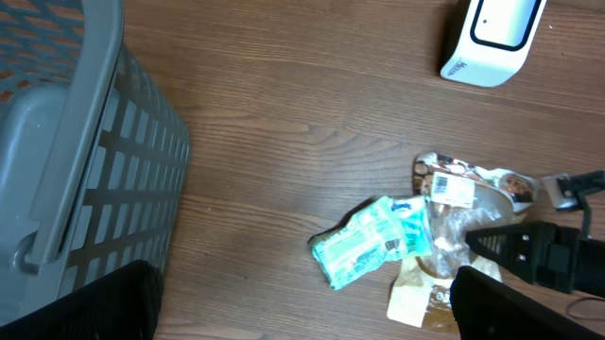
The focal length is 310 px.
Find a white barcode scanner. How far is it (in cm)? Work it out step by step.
Position in the image: (494, 24)
Endpoints: (450, 29), (528, 47)
Apparent span = sqrt((528 - 450)^2 + (47 - 29)^2) = 80 px
Physical span ≈ 9.8 cm
Depth = focal length * physical span / apparent span = 310 * 9.8 / 80 = 38.0 cm
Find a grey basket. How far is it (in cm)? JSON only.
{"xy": [95, 135], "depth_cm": 15.6}
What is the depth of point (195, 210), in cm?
41.0
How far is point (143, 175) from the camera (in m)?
0.252
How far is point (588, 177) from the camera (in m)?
0.340
